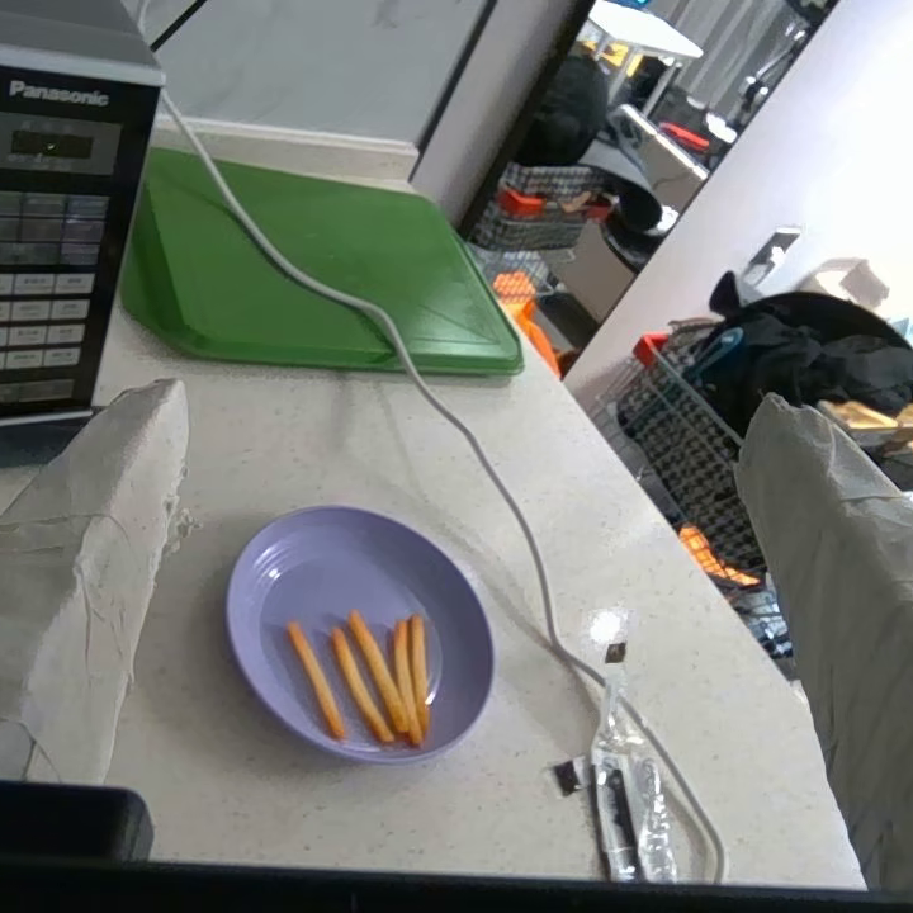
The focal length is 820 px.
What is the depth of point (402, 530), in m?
0.624
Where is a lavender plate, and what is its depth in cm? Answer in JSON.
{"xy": [336, 559], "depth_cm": 60.7}
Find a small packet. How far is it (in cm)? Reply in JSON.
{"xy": [629, 800], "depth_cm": 58.0}
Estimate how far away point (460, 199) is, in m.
1.289
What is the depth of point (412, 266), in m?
0.871
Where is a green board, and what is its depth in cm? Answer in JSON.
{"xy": [364, 236], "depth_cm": 87.3}
